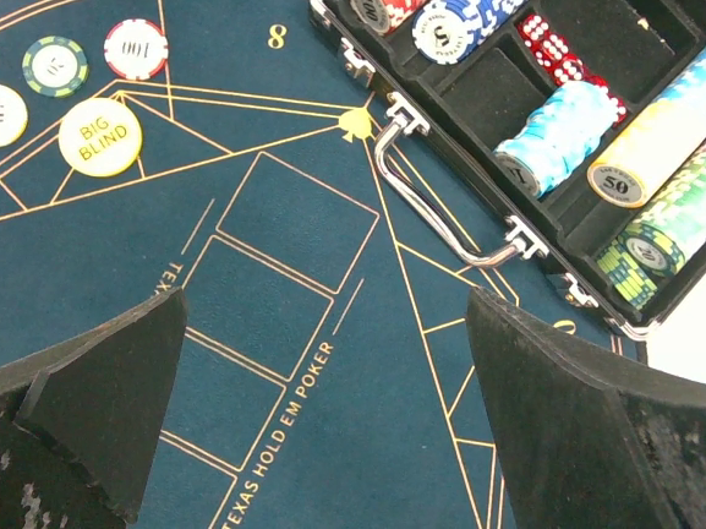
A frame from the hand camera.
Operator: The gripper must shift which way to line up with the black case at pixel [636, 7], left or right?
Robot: right
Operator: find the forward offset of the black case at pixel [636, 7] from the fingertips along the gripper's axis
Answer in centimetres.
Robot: 26.0
